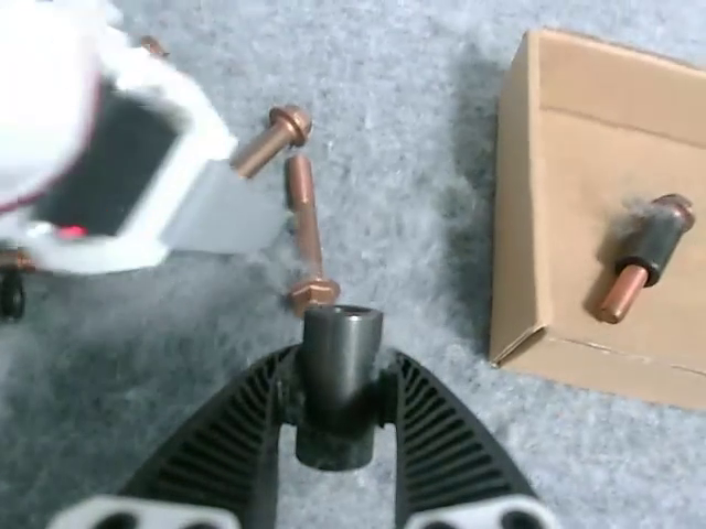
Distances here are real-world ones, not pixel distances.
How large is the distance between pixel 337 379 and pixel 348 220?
109 mm

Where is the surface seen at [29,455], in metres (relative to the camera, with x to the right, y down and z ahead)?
(-0.100, 0.056, 0.146)

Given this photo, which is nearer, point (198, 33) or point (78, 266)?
point (78, 266)

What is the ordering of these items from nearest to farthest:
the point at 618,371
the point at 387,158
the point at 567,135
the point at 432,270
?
the point at 618,371 → the point at 432,270 → the point at 387,158 → the point at 567,135

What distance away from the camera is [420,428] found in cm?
9.6

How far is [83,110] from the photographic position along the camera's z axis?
80 millimetres

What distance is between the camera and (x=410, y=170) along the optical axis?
0.225m

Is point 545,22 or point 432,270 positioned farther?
point 545,22

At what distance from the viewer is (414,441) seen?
0.093 m

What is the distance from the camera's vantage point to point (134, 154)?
0.300 ft

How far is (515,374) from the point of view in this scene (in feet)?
0.611

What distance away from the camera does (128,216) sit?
0.098 metres

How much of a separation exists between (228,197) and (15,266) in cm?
9.7

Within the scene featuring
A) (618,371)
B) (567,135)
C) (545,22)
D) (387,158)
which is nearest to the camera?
(618,371)

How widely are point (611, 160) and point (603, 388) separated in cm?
12.2

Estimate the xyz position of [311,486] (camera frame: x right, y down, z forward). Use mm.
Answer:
(-17, 69, 156)

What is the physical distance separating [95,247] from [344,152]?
142 millimetres

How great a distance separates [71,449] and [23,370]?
30 millimetres

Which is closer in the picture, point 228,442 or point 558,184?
point 228,442

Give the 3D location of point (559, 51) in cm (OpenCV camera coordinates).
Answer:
(8.9, -9.9, 23.1)

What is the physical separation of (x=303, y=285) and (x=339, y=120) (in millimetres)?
96

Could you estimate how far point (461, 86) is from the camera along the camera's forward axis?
0.259 m

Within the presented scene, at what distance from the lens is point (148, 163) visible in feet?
0.311
